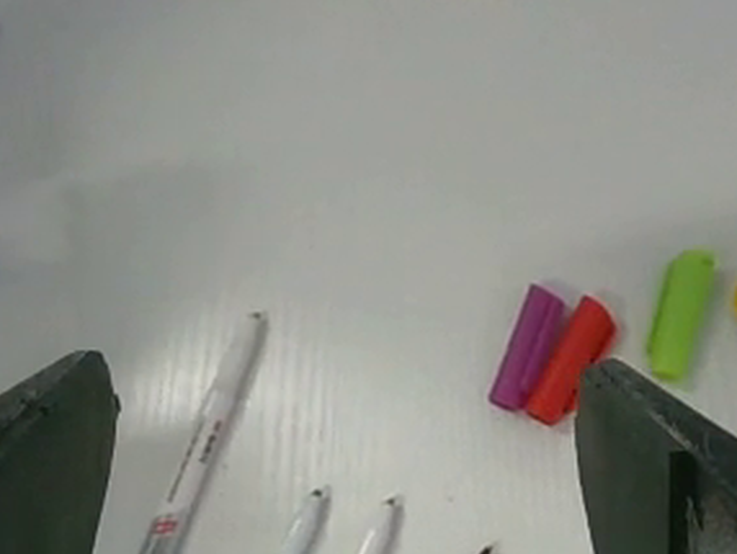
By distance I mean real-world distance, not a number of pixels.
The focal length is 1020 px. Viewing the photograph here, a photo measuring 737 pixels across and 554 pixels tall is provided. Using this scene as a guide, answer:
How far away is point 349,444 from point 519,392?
0.059 meters

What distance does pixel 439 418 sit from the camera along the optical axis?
32.7 centimetres

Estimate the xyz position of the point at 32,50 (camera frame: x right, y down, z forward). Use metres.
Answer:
(-0.149, -0.100, 0.447)

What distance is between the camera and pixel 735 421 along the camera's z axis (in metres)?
0.300

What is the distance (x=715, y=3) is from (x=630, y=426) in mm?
281

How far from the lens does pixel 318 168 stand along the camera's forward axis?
37.9cm

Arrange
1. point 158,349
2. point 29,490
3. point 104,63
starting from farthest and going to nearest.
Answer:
point 104,63
point 158,349
point 29,490

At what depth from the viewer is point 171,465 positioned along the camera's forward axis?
1.144 ft

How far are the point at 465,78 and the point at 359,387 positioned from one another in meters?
0.122

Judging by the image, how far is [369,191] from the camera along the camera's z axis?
368mm

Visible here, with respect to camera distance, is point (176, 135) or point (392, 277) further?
point (176, 135)

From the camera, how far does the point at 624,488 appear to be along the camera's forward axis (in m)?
0.121

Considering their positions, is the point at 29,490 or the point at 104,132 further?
the point at 104,132

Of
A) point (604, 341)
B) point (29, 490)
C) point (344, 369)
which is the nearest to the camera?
point (29, 490)

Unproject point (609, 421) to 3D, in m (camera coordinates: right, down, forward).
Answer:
(0.031, 0.018, 0.128)

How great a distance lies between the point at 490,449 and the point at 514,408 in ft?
0.049

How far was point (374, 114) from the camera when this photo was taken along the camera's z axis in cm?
38.1

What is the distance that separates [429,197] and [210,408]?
4.17 inches

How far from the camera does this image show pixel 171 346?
36.7 cm

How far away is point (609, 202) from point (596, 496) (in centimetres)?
21.5

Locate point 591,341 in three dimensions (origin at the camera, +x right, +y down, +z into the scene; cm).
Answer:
(6.9, 2.0, 31.6)

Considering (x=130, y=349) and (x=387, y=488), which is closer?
(x=387, y=488)

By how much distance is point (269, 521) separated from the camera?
13.02 inches
